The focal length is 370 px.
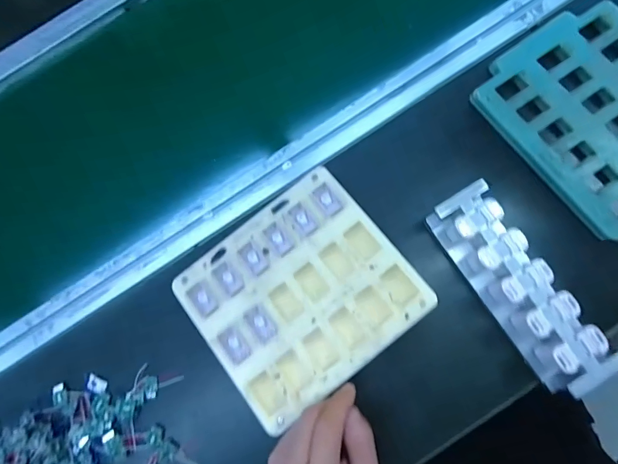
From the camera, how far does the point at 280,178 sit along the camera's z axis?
416 millimetres

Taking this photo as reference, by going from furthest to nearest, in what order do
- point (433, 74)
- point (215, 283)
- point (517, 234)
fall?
point (433, 74)
point (215, 283)
point (517, 234)

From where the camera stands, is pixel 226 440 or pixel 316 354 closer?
pixel 316 354

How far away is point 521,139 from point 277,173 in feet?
0.844

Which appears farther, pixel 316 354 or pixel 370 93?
pixel 370 93

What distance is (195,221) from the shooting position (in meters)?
0.416

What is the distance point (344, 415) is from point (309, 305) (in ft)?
0.333

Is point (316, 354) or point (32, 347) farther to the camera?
point (32, 347)

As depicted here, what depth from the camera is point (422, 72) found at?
0.420 meters

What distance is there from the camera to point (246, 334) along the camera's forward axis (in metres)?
0.358

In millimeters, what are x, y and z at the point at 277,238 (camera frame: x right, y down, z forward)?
(-32, 7, 376)

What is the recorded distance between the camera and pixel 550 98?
38.6 centimetres

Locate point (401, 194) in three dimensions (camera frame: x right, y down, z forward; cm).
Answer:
(11.0, -4.5, 43.9)

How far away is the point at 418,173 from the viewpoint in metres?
0.438

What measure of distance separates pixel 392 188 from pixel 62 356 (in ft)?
1.332

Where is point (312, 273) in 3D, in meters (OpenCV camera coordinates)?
(0.004, 0.041, 0.365)

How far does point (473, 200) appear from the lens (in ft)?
1.119

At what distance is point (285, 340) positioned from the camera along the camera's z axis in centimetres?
35.3

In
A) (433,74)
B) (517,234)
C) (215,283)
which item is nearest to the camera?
(517,234)

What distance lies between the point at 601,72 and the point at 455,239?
9.20 inches

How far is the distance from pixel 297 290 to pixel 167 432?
19.4 cm

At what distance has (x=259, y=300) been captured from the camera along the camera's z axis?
36.3 centimetres

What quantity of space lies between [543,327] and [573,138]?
0.663ft
